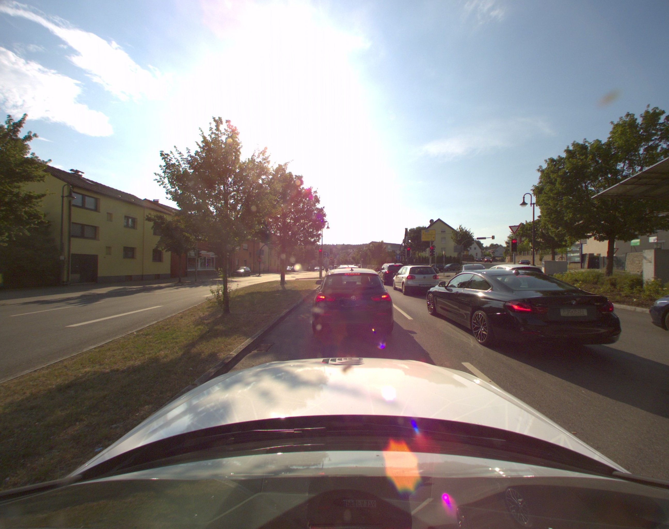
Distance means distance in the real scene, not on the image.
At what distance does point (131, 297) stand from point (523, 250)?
78152mm

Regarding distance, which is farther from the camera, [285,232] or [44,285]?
[44,285]

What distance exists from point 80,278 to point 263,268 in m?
43.1

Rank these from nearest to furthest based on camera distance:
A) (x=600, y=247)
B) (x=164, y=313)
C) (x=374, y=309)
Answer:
(x=374, y=309) → (x=164, y=313) → (x=600, y=247)

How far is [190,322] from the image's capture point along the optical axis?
6146 mm

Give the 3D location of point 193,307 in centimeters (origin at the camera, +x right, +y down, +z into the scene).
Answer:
(-492, 150, 847)

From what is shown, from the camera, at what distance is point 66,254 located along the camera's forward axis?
17.4 metres

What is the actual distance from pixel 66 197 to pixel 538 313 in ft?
84.9

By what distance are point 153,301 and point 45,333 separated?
227 inches

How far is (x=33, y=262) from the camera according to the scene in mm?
15824

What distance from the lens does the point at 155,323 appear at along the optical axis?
622 centimetres

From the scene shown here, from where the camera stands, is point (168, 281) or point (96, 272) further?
point (168, 281)

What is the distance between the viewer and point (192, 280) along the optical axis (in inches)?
1047

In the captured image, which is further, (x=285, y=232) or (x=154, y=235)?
(x=154, y=235)

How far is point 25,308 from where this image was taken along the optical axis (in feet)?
31.7

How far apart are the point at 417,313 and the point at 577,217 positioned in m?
11.4

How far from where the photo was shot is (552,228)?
14.7 metres

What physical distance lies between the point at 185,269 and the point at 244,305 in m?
27.4

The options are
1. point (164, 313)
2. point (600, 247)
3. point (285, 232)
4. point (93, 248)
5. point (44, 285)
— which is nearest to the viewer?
point (164, 313)

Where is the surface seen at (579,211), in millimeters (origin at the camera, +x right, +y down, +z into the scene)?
(11419, -2429, 11915)

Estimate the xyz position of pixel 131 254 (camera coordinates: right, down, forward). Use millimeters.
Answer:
(-19365, -819, 23349)

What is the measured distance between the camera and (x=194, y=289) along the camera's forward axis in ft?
54.6

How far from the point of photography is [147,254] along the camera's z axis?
81.2 feet
